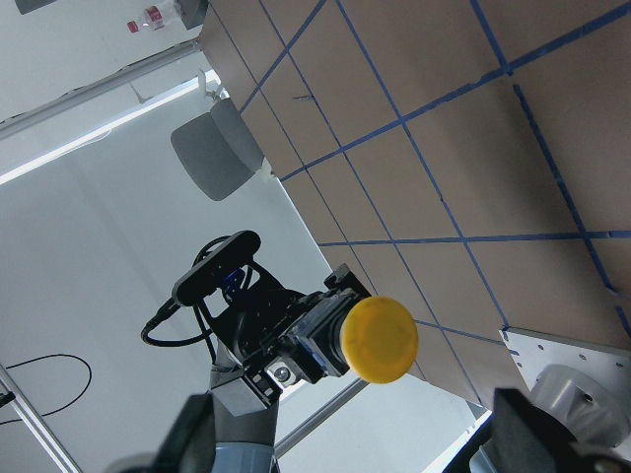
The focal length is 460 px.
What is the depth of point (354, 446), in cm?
284.3
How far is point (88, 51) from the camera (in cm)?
218.6
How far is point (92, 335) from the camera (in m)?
2.297
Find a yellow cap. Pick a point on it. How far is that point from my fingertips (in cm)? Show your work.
Where the fingertips would meet: at (351, 401), depth ≈ 16.0 cm
Yellow cap: at (380, 335), depth ≈ 21.8 cm
Ahead = object depth − fingertip depth = 21.8 − 16.0 = 5.8 cm
Right of the fingertips ≈ 1.8 cm
Down from the fingertips ≈ -1.1 cm
Total distance = √(ahead² + right² + down²) = √(5.8² + 1.8² + (-1.1)²) = 6.2 cm
